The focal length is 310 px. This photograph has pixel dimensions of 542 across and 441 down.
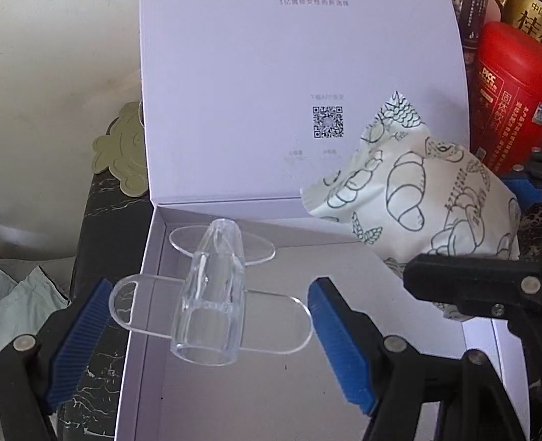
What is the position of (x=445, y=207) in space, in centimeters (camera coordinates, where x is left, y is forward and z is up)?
(-5.9, 9.3, 0.3)

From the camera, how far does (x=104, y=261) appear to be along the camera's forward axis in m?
0.23

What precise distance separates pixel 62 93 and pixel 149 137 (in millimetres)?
264

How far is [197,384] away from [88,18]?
0.37 meters

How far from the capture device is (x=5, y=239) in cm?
52.3

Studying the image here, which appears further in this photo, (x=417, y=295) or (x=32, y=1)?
(x=32, y=1)

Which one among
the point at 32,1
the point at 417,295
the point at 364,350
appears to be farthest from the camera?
the point at 32,1

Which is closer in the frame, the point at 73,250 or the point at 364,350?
the point at 364,350

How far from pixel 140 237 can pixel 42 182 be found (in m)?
0.34

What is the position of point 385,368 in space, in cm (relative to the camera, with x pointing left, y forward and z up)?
(-3.3, 7.5, -4.0)

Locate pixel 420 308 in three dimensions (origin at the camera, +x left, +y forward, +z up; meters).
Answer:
(-0.113, 0.207, -0.065)

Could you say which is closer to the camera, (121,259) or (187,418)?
(187,418)

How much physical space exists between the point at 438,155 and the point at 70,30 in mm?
380

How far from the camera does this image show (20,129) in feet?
1.10

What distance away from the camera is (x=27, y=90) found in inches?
11.63

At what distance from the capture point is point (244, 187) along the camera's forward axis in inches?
7.47

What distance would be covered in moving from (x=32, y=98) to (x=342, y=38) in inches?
15.51

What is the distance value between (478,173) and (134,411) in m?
0.19

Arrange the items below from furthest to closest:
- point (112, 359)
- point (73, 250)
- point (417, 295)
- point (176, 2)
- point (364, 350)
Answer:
point (73, 250) → point (112, 359) → point (176, 2) → point (417, 295) → point (364, 350)

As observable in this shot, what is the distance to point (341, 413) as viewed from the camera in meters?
0.17

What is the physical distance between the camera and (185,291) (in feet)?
0.33

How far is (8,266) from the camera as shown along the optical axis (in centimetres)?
49.6

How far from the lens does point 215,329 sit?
3.67 inches
